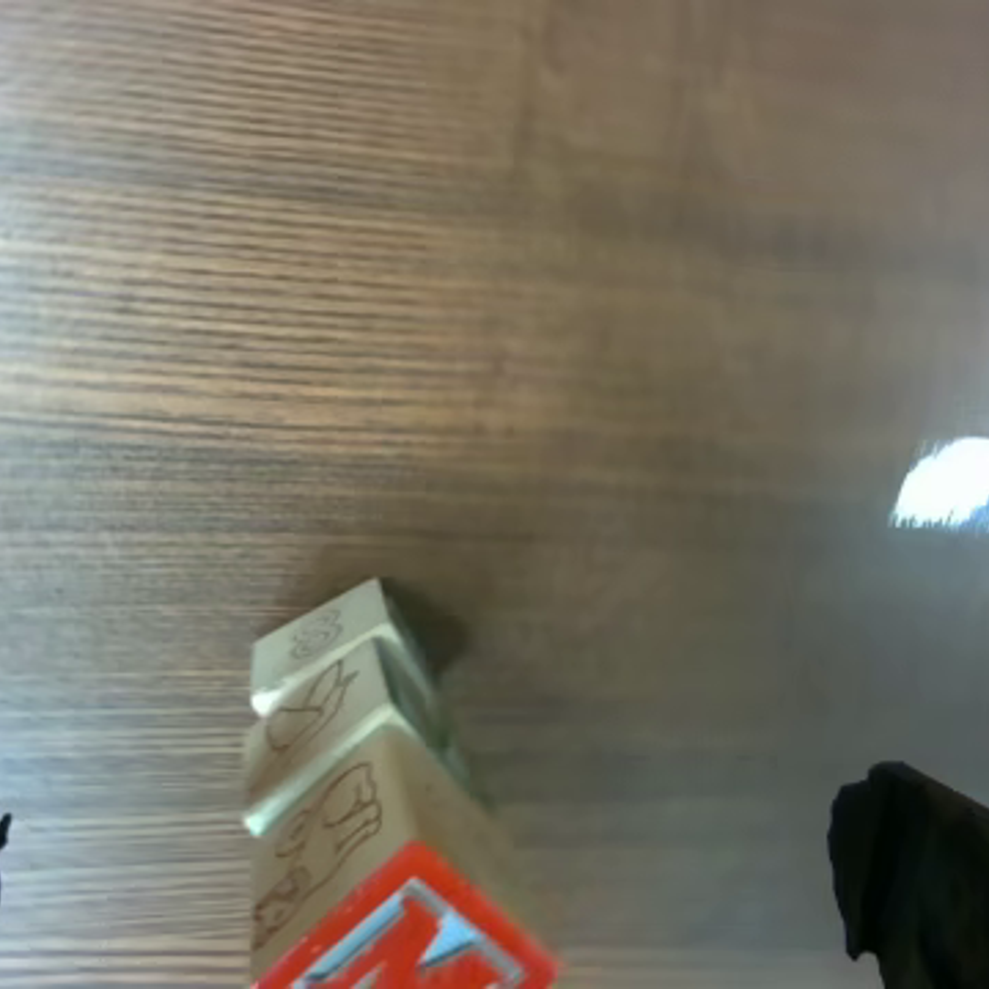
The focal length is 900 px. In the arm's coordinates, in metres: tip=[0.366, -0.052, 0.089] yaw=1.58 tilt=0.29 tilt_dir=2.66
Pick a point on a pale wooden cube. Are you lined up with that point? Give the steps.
Pale wooden cube: pixel (355, 619)
Spot straight below the gripper: (358, 556)
Error right in the picture ~ -0.002 m
Error up in the picture ~ -0.007 m
Picture right, in the arm's axes = (cos(yaw), sin(yaw)) = (cos(1.58), sin(1.58)) = (-0.009, 1.000)
Picture up, in the arm's axes = (-sin(yaw), cos(yaw)) = (-1.000, -0.009)
Move = error right * picture right + error up * picture up = -0.002 * (-0.009, 1.000) + (-0.007) * (-1.000, -0.009) = (0.007, -0.002) m
Goal = tip + move = (0.366, -0.052) + (0.007, -0.002) = (0.373, -0.054) m
Distance to move = sqrt(0.007**2 + (-0.002)**2) = 0.007 m
Lined up (within 0.02 m)? 0.007 < 0.02, so yes
